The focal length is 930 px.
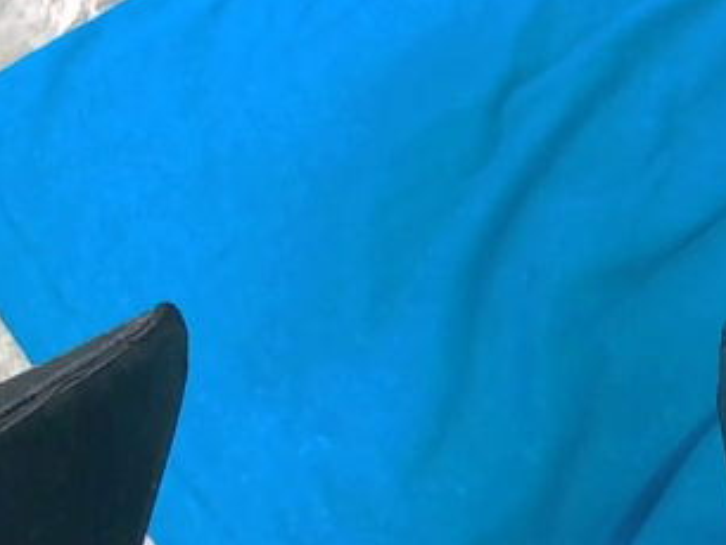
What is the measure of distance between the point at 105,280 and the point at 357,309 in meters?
0.088

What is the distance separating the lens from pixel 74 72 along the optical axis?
347mm

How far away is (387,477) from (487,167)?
0.359ft

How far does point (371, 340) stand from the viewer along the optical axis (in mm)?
316

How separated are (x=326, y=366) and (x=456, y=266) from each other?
0.055 metres

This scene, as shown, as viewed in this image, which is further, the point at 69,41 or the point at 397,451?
the point at 69,41

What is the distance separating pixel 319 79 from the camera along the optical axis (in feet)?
1.093

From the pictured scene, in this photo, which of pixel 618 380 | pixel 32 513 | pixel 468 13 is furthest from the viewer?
pixel 468 13

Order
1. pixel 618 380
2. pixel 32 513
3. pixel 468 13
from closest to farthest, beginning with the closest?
pixel 32 513 < pixel 618 380 < pixel 468 13

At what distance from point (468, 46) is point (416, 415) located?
13.1 cm

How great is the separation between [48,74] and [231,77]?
6.7cm

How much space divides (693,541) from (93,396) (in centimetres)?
21.4

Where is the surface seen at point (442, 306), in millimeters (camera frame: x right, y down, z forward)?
(27, 12, 314)

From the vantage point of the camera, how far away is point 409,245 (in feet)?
1.046

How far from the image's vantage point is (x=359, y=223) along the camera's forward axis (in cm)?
32.3

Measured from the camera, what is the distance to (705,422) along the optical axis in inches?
11.66

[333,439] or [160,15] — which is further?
[160,15]

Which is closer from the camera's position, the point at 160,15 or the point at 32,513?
the point at 32,513

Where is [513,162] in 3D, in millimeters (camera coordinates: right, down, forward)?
(52, -38, 317)

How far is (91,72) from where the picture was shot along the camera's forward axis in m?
0.346

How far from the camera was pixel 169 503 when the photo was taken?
1.036 ft

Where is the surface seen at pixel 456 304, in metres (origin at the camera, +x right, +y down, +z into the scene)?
(0.032, 0.011, 0.313)

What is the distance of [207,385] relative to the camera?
1.055 feet
